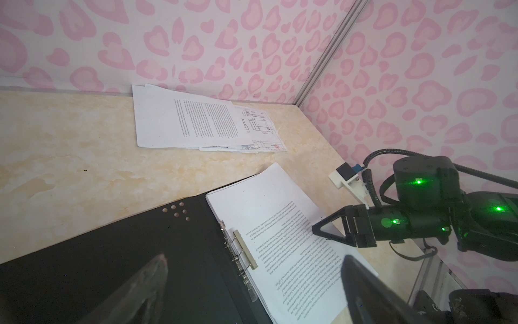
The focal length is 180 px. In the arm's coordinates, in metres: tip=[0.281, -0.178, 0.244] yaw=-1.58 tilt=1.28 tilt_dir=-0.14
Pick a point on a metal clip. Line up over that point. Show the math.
Metal clip: pixel (245, 250)
Where the gripper would land: (180, 323)
Offset right in the image ≈ 0.080 m
Offset up in the image ≈ 0.094 m
Image right, in the arm's axes = (cos(yaw), sin(yaw)) = (cos(-1.58), sin(-1.58)) = (-0.009, -1.000)
Image up, in the arm's axes = (-sin(yaw), cos(yaw)) = (1.000, -0.009)
Move = offset right * image right + offset up * image up = 0.080 * (-0.009, -1.000) + 0.094 * (1.000, -0.009) = (0.093, -0.081) m
Goal = tip + move = (0.281, -0.178) + (0.093, -0.081) = (0.374, -0.259) m
Distance to move = sqrt(0.093^2 + (-0.081)^2) = 0.123 m
Lined up before the move (within 0.02 m)? 0.123 >= 0.02, so no
